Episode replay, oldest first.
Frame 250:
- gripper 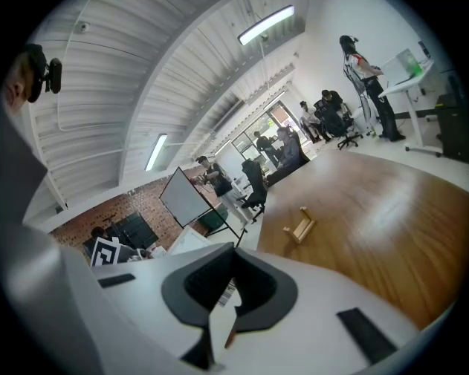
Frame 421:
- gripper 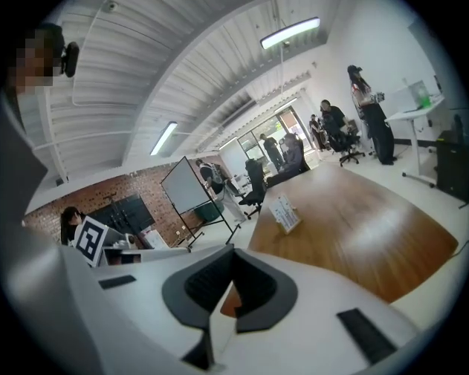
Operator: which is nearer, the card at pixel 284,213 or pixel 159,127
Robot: The card at pixel 284,213
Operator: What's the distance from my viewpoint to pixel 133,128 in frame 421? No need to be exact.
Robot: Approx. 5 ft
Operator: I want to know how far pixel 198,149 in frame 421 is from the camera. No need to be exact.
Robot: Approx. 15 ft
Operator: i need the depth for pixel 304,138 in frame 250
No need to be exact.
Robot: Approx. 14 ft
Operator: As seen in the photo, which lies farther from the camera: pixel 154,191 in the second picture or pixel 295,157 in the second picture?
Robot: Pixel 154,191 in the second picture
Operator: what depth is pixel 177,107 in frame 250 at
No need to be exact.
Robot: Approx. 7 ft
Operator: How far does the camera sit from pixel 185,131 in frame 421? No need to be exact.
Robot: Approx. 11 ft
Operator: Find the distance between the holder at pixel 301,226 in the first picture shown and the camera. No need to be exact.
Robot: Approx. 1 ft
